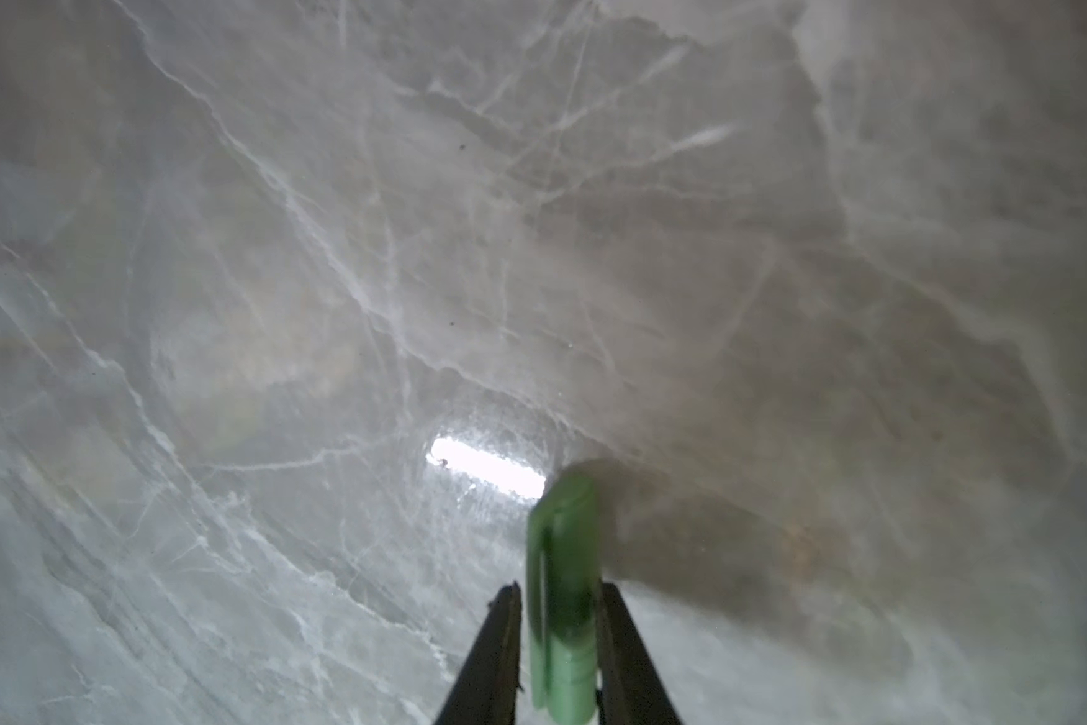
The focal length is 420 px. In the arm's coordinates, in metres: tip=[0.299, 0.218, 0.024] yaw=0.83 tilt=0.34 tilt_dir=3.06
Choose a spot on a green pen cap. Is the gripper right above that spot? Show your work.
Green pen cap: pixel (563, 519)
Where the gripper would land: (555, 603)
Offset right in the picture ≈ 0.001 m
Offset up in the picture ≈ 0.017 m
Picture right, in the arm's axes = (cos(yaw), sin(yaw)) = (cos(0.83), sin(0.83)) = (0.675, 0.738)
Picture up, in the arm's axes = (-sin(yaw), cos(yaw)) = (-0.738, 0.675)
Move = offset right × picture right + offset up × picture up = 0.001 × (0.675, 0.738) + 0.017 × (-0.738, 0.675) = (-0.012, 0.012) m
New position = tip + move = (0.299, 0.218) + (-0.012, 0.012) = (0.287, 0.230) m
Length of the move = √((-0.012)² + 0.012²) = 0.017 m
Lined up (within 0.02 m)? 0.017 < 0.02, so yes
